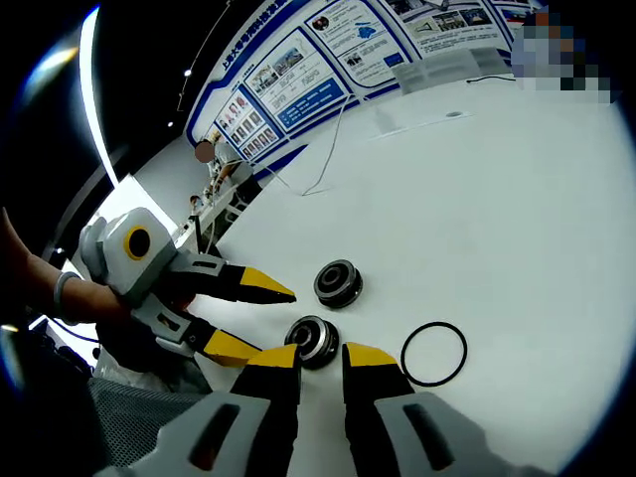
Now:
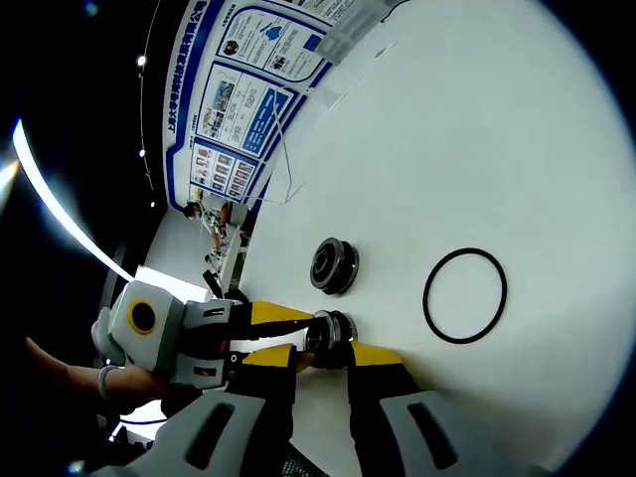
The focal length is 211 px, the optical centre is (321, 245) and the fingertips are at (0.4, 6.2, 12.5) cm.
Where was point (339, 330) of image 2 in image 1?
[328, 338]
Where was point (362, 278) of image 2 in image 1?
[357, 304]
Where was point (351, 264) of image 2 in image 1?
[355, 291]
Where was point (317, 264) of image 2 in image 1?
[327, 277]
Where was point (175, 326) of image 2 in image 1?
[162, 264]
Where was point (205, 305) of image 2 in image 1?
[197, 256]
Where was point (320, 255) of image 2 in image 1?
[332, 271]
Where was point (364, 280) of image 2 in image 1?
[358, 306]
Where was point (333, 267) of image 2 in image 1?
[341, 287]
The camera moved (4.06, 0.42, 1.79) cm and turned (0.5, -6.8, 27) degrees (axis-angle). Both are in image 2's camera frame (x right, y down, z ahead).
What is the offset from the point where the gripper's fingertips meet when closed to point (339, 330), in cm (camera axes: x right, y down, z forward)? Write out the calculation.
Match in image 1: (328, 338)
Lens distortion: small
With the camera's turn undone = (328, 338) rotated by (-0.5, 6.8, -27) degrees = (396, 323)
Parallax in x = 396 - 339 = 57 px
Pixels from centre = 396 - 321 = 75 px
Depth = (focal length * move right - pixels from centre * move ahead) / parallax = (211 * 4.06 - 75 * 1.79) / 57 = (856.66 - 134.25) / 57 = 722.41 / 57 = 12.7 cm
Right of the camera: about 1.1 cm
Down from the camera: about 5.4 cm
Offset = (right, down, depth) - fingertips = (1.1, 5.4, 12.7) - (0.4, 6.2, 12.5) = (0.7, -0.8, 0.2) cm
Between the fingers? yes
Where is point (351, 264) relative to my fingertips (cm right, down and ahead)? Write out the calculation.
Match in image 1: (355, 291)
Lens distortion: small
With the camera's turn undone = (355, 291) rotated by (-0.5, 6.8, -27) degrees = (399, 267)
Parallax in x = 399 - 351 = 48 px
Pixels from centre = 399 - 321 = 78 px
Depth = (focal length * move right - pixels from centre * move ahead) / parallax = (211 * 4.06 - 78 * 1.79) / 48 = (856.66 - 139.62) / 48 = 717.04 / 48 = 14.9 cm
Right of the camera = (x - centre x) * depth / focal length = (351 - 321) * 14.9 / 211 = 2.1 cm
Down from the camera = (y - centre y) * depth / focal length = (264 - 245) * 14.9 / 211 = 1.3 cm
Offset = (right, down, depth) - fingertips = (2.1, 1.3, 14.9) - (0.4, 6.2, 12.5) = (1.7, -4.9, 2.4) cm
Between the fingers? no
